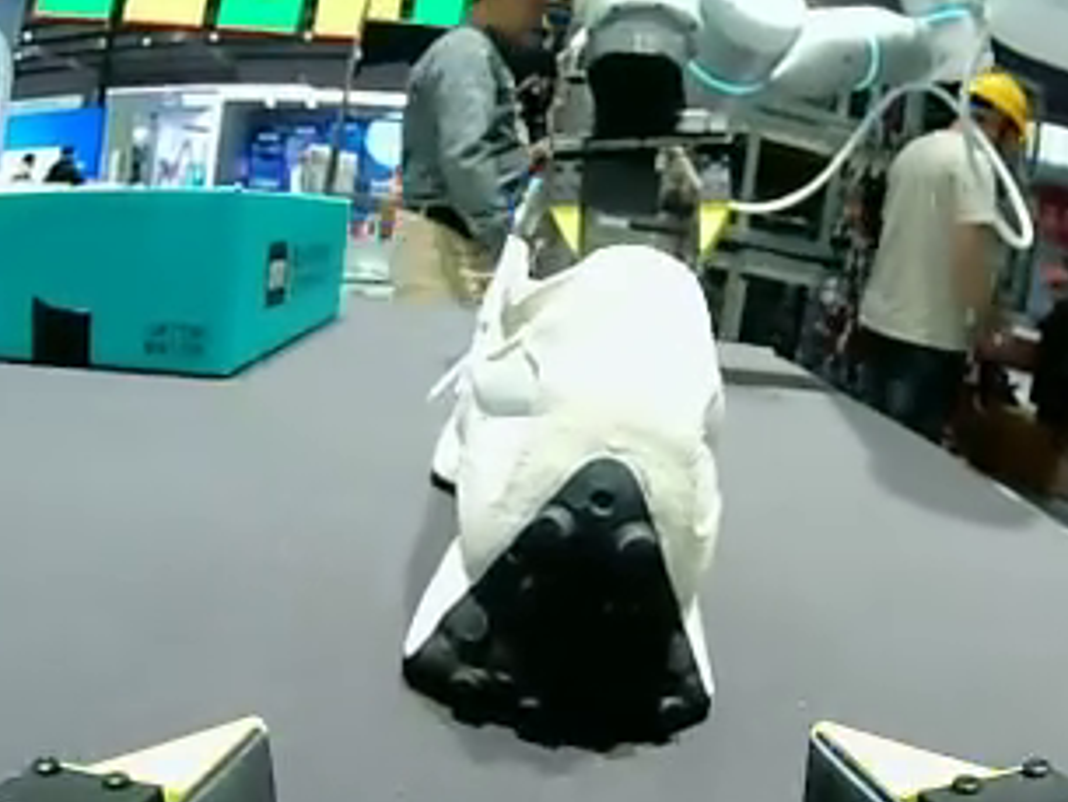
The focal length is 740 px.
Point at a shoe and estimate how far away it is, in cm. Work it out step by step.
Location: (555, 632)
Edge pixels: (456, 490), (718, 501)
Size in the image = √((718 − 456)² + (501 − 490)²) = 262 px
Real size ≈ 6.9 cm
Distance from the camera = focal length × real size / size in the image = 740 × 6.9 / 262 = 19.5 cm
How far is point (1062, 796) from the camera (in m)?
0.065
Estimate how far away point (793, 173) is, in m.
2.414
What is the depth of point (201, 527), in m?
0.277
